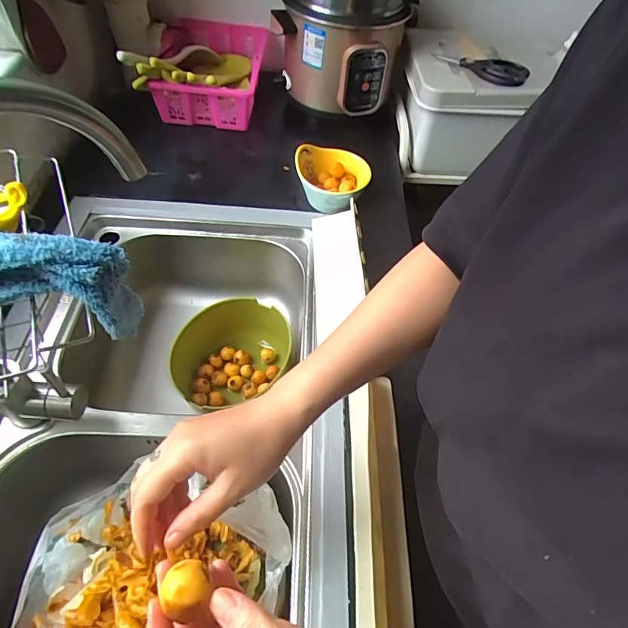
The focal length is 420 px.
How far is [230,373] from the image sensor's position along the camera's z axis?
2.343 ft

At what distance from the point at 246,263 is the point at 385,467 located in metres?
0.45

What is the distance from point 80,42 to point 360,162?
1.663ft

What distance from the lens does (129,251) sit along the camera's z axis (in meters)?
0.71

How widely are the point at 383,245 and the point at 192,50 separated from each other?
559mm

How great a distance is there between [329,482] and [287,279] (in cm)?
40.5

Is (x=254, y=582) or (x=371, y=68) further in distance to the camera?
(x=371, y=68)

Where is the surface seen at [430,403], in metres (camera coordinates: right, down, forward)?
(0.093, 0.071, 0.338)

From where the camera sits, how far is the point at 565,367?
208 mm

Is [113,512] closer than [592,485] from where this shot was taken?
No

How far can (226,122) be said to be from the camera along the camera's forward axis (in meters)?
0.83

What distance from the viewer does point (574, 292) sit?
211 millimetres

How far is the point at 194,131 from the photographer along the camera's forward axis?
828mm

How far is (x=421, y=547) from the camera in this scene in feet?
1.47

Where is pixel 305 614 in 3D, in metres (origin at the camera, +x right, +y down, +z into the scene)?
(-0.008, 0.293, 0.413)

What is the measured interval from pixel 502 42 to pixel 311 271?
2.586 feet

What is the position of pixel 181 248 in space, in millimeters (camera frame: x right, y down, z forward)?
(-228, -113, 732)

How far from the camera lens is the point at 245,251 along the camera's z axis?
744 millimetres

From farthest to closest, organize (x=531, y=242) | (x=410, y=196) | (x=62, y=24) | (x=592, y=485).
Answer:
(x=410, y=196)
(x=62, y=24)
(x=531, y=242)
(x=592, y=485)

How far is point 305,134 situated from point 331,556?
799 millimetres

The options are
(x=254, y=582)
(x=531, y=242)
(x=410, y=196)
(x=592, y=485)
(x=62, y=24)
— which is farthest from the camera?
(x=410, y=196)

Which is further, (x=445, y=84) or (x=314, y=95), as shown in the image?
(x=314, y=95)

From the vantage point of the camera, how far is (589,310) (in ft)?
0.66
